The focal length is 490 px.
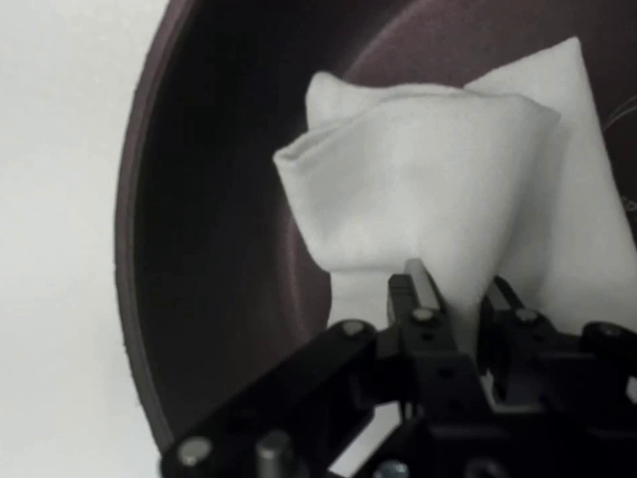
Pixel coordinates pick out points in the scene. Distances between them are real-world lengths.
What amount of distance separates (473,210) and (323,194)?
5.0 cm

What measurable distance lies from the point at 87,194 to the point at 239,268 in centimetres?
8.5

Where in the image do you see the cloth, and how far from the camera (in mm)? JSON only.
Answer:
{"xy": [406, 173], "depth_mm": 155}

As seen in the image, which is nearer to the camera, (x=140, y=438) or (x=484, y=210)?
(x=484, y=210)

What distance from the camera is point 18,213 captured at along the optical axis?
9.40 inches

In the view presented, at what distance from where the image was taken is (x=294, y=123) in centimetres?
19.1

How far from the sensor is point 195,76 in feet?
0.526

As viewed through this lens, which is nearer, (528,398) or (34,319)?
(528,398)

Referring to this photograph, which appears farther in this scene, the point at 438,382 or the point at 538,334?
the point at 538,334

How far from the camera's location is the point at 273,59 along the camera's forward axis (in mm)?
176

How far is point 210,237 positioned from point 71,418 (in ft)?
0.463

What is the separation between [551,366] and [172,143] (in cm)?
13.0

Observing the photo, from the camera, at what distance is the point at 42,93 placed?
0.223 m

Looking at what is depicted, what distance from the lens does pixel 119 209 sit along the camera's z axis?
6.28 inches

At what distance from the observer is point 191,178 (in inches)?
6.88

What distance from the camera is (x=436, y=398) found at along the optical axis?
90 millimetres

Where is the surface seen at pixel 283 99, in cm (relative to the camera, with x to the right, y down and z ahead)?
(-1.3, -5.3, 18.6)

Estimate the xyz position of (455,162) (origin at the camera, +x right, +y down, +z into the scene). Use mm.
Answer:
(42, -23, 146)

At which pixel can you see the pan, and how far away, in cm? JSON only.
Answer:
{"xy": [213, 200], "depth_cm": 18.4}
